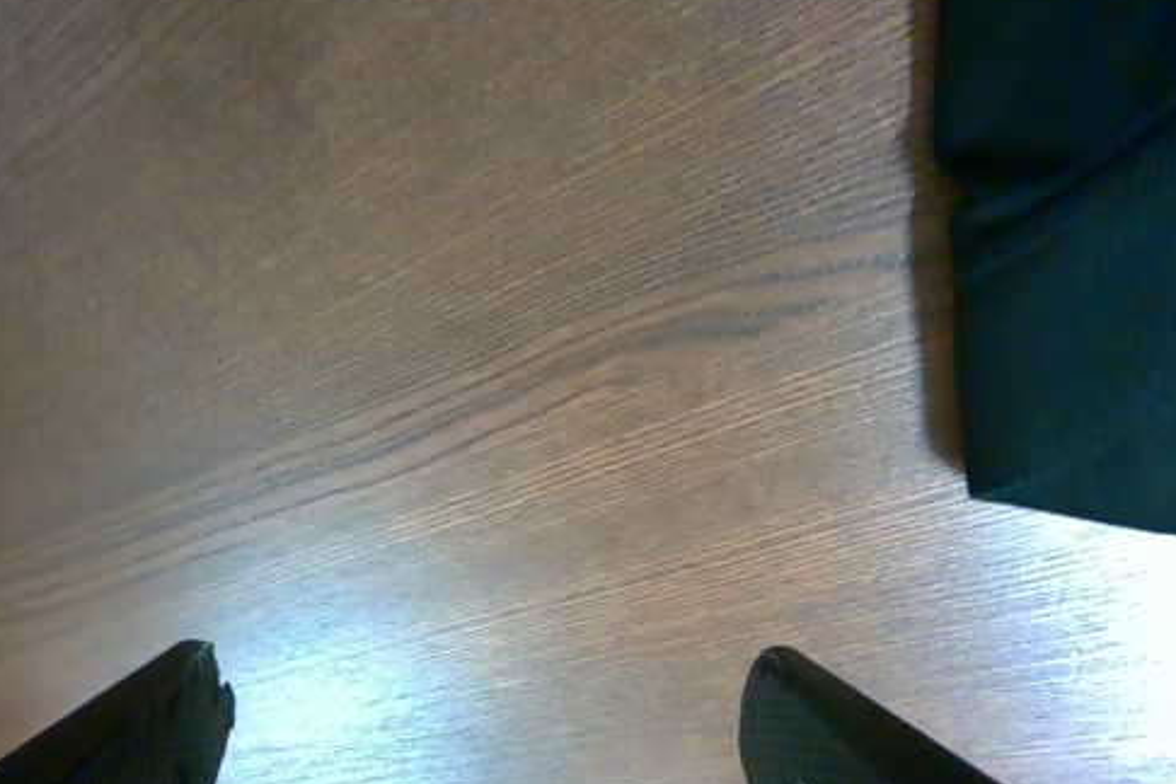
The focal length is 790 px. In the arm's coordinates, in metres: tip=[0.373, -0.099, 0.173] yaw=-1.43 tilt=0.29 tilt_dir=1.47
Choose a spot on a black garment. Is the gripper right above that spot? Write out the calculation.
Black garment: pixel (1099, 73)
Going straight down, the gripper lands at: (638, 315)
Offset right in the image: about 0.107 m
Offset up in the image: about 0.073 m
Image right, in the arm's axes = (cos(yaw), sin(yaw)) = (cos(-1.43), sin(-1.43)) = (0.140, -0.990)
Image up, in the arm's axes = (-sin(yaw), cos(yaw)) = (0.990, 0.140)
Move = offset right * image right + offset up * image up = 0.107 * (0.140, -0.990) + 0.073 * (0.990, 0.140) = (0.087, -0.096) m
New position = tip + move = (0.373, -0.099) + (0.087, -0.096) = (0.460, -0.195) m
Length of the move = sqrt(0.087^2 + (-0.096)^2) = 0.130 m
Lined up (within 0.02 m)? 0.130 >= 0.02, so no
